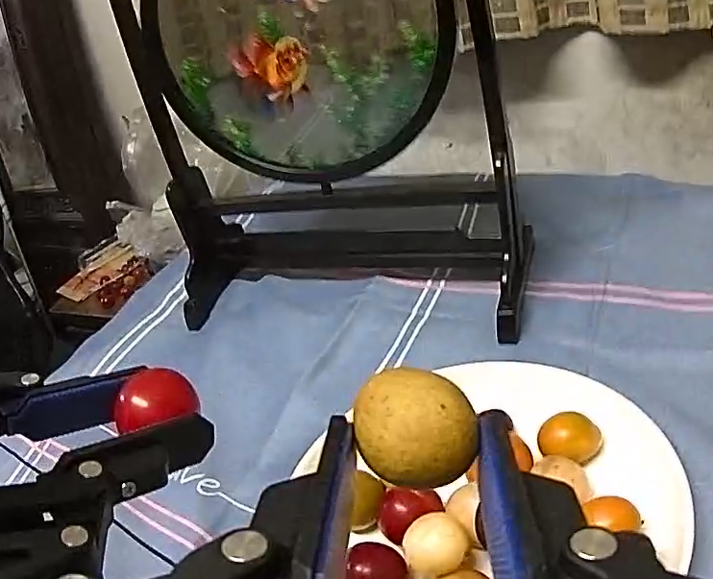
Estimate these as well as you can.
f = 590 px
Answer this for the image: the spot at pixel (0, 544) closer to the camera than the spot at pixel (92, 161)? yep
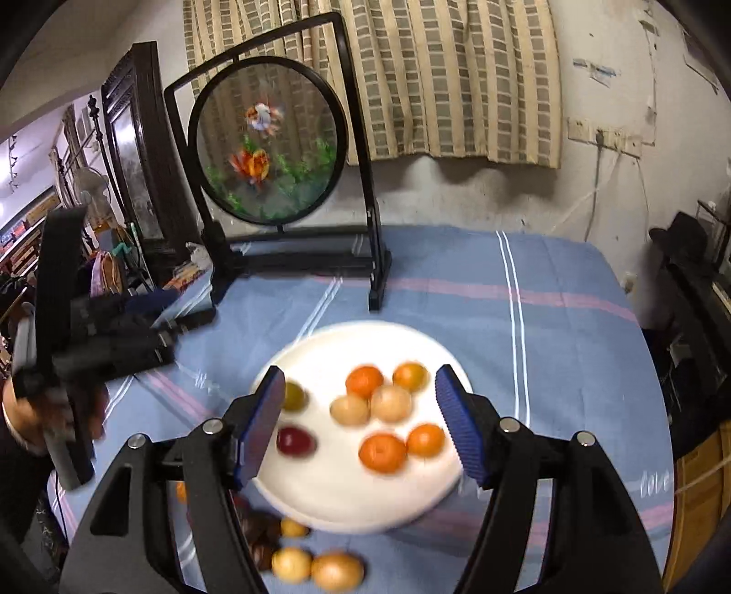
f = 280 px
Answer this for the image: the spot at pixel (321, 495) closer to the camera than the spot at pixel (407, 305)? yep
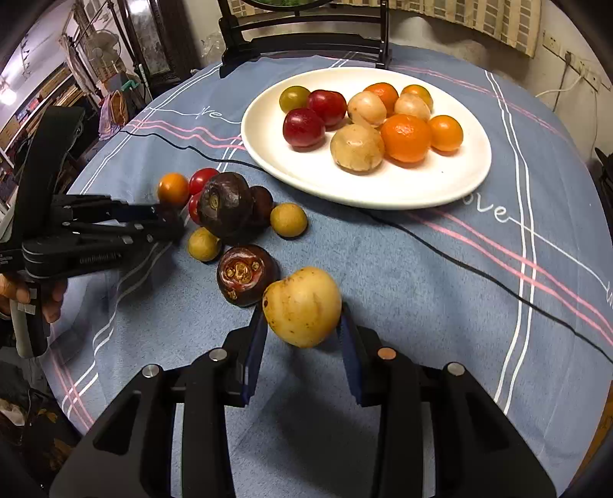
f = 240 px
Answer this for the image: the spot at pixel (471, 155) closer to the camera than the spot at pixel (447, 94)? yep
